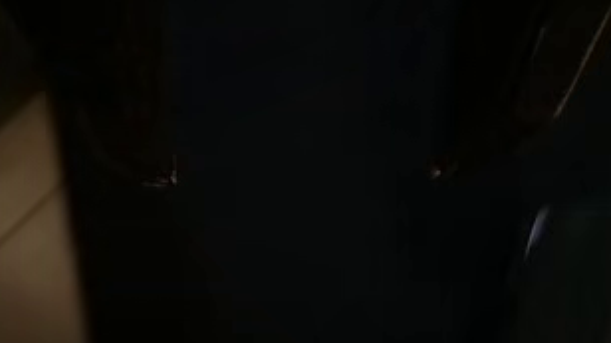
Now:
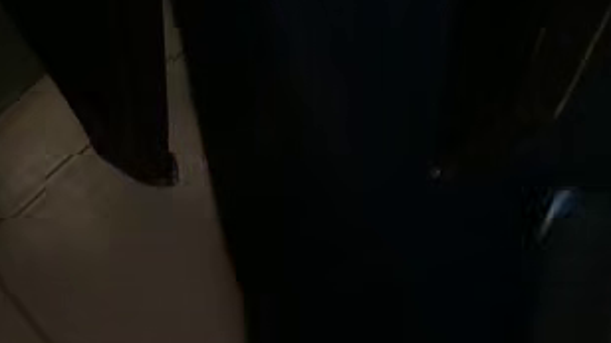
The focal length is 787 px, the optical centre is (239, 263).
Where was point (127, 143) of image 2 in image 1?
on the gripper
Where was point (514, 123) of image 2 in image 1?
on the gripper
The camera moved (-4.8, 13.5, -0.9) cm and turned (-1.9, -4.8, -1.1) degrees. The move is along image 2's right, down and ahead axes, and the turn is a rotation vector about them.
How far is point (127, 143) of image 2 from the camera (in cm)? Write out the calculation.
Same point in image 1: it moves with the camera, so can't triangulate
Depth by eye ≈ 9.8 cm
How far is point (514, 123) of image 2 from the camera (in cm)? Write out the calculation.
Same point in image 1: it moves with the camera, so can't triangulate
Depth by eye ≈ 9.0 cm
